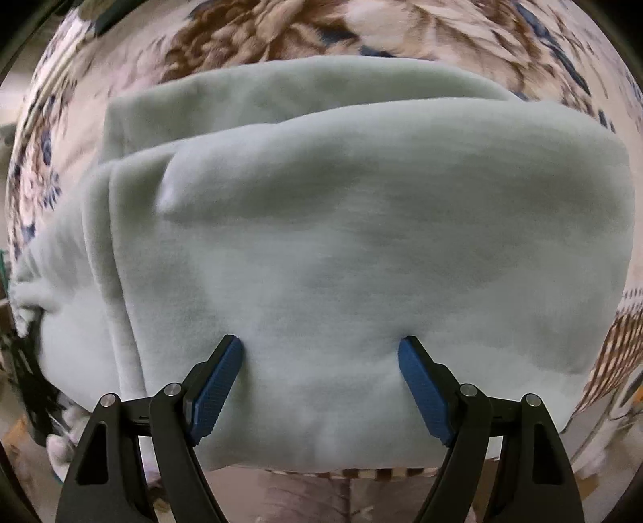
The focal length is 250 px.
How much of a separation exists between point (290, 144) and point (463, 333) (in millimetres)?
119

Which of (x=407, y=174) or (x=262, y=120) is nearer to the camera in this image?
(x=407, y=174)

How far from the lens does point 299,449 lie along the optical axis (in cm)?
10.9

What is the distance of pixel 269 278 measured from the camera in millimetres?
111

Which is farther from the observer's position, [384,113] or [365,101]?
[365,101]

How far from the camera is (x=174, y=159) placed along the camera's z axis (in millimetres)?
109

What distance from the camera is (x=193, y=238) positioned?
0.114 metres

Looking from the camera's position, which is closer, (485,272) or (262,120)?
(485,272)

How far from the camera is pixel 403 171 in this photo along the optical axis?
95mm

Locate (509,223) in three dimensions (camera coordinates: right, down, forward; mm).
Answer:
(94, -24, 96)

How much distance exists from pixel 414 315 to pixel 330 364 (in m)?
0.045

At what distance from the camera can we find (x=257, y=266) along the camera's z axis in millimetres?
111

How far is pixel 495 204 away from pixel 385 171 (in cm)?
5.7

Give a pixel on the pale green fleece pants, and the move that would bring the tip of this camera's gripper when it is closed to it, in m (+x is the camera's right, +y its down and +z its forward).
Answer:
(342, 250), offset (0.007, -0.045, -0.024)

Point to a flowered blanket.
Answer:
[281,31]

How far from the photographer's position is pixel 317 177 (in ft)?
0.329

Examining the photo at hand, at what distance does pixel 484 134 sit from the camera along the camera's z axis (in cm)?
8.6

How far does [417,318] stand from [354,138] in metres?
0.085

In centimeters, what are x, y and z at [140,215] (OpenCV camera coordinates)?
(-10.7, -3.2, 11.3)
